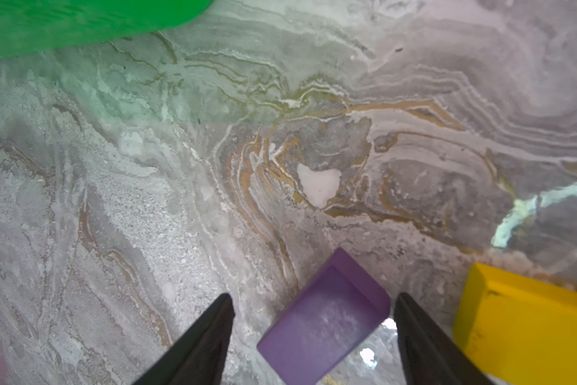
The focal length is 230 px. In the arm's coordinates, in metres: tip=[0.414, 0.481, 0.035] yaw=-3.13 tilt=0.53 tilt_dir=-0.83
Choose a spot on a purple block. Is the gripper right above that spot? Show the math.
Purple block: pixel (326, 326)
Going straight down, the gripper lands at: (313, 306)
Error right in the image ≈ 0.006 m
Error up in the image ≈ -0.007 m
Image right, in the arm's axes = (cos(yaw), sin(yaw)) = (cos(-3.13), sin(-3.13)) = (-1.000, -0.012)
Image up, in the arm's axes = (-sin(yaw), cos(yaw)) = (0.012, -1.000)
Move = error right × image right + error up × image up = 0.006 × (-1.000, -0.012) + (-0.007) × (0.012, -1.000) = (-0.006, 0.007) m
Goal = tip + move = (0.414, 0.481) + (-0.006, 0.007) = (0.408, 0.488) m
Length of the move = √((-0.006)² + 0.007²) = 0.009 m
Lined up (within 0.02 m)? 0.009 < 0.02, so yes
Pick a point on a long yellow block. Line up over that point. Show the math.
Long yellow block: pixel (541, 322)
Going straight down, the gripper lands at: (313, 306)
Error right in the image ≈ 0.073 m
Error up in the image ≈ 0.012 m, ignoring height (the point only appears below the landing spot because of the viewpoint)
Image right, in the arm's axes = (cos(yaw), sin(yaw)) = (cos(-3.13), sin(-3.13)) = (-1.000, -0.012)
Image up, in the arm's axes = (-sin(yaw), cos(yaw)) = (0.012, -1.000)
Move = error right × image right + error up × image up = 0.073 × (-1.000, -0.012) + 0.012 × (0.012, -1.000) = (-0.073, -0.013) m
Goal = tip + move = (0.414, 0.481) + (-0.073, -0.013) = (0.341, 0.468) m
Length of the move = √((-0.073)² + (-0.013)²) = 0.074 m
Lined up before the move (within 0.02 m)? 0.074 ≥ 0.02, so no
